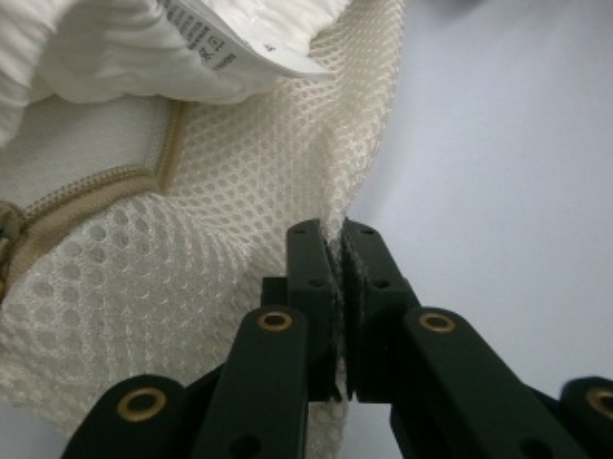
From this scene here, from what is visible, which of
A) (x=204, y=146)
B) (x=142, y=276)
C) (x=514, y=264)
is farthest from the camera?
(x=514, y=264)

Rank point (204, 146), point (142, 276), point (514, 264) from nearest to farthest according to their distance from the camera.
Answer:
point (142, 276) → point (204, 146) → point (514, 264)

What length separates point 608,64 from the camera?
0.621 ft

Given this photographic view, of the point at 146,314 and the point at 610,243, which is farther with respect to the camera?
the point at 610,243

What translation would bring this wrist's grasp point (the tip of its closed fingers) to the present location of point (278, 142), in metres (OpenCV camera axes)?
(-0.014, -0.032, 0.004)

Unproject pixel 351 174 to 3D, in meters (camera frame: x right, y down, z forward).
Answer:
(0.011, -0.013, 0.099)

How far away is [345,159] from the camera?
0.331ft

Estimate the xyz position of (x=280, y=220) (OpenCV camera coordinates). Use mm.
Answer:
(-7, -2, 108)

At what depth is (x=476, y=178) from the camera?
0.153 m

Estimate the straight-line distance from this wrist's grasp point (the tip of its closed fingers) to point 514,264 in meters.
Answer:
0.069

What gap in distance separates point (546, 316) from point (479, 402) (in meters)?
0.101

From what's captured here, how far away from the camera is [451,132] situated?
16.0 centimetres

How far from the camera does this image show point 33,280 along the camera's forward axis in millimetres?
79

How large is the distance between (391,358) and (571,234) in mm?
111

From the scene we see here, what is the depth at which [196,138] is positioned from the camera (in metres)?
0.114

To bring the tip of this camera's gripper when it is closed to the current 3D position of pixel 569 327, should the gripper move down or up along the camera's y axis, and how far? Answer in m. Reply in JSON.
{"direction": "down", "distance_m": 0.024}

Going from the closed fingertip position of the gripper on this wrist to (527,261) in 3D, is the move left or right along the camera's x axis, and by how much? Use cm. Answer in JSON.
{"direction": "right", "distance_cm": 6.9}

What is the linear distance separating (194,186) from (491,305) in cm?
9.9

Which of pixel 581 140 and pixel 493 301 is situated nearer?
pixel 493 301

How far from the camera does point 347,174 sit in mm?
99

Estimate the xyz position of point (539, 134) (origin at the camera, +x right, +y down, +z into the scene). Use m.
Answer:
(0.091, -0.037, 0.166)

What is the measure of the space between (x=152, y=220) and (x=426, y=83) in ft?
0.414

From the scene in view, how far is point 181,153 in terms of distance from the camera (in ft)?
0.364

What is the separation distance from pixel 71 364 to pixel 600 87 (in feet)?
0.722

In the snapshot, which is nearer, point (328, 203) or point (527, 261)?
point (328, 203)

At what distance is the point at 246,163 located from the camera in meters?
0.115
